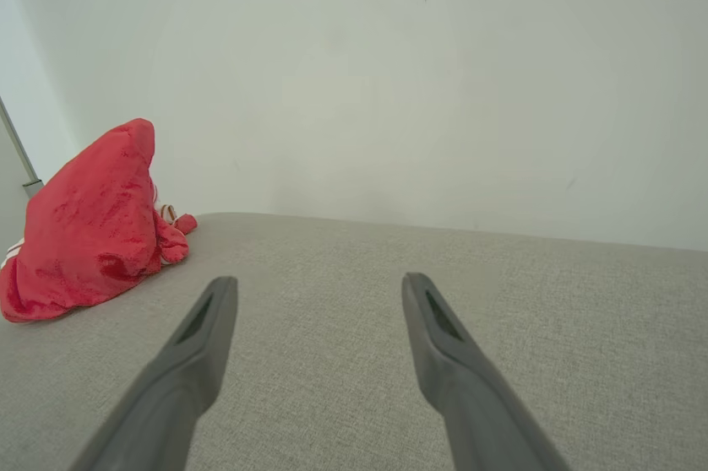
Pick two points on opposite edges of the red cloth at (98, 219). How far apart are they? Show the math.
Physical size ~ 18.6 cm
Endpoints: (0, 272), (155, 190)
Apparent size = sqrt((155 - 0)**2 + (272 - 190)**2) = 175 px
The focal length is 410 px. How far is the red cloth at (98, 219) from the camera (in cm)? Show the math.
Distance = focal length * physical size / apparent size = 410 * 18.6 / 175 = 43.6 cm
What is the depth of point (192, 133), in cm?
84.8
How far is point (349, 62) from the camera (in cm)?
61.3
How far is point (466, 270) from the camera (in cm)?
35.7
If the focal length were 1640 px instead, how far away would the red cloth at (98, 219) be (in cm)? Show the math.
Distance = focal length * physical size / apparent size = 1640 * 18.6 / 175 = 174.3 cm
